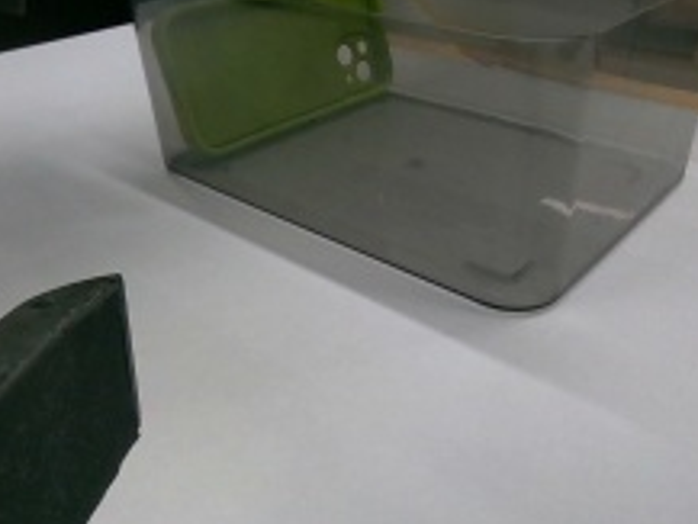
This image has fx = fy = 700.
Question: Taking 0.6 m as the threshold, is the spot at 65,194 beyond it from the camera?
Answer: No

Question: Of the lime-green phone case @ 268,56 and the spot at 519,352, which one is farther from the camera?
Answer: The lime-green phone case @ 268,56

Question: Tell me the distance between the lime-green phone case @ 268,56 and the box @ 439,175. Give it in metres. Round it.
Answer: 0.09 m

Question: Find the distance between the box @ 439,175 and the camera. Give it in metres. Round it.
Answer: 0.24 m

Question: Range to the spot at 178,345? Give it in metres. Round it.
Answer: 0.25 m

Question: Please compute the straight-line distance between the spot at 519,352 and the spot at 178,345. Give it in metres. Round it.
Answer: 0.12 m

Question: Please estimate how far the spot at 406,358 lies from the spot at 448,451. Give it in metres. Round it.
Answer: 0.04 m

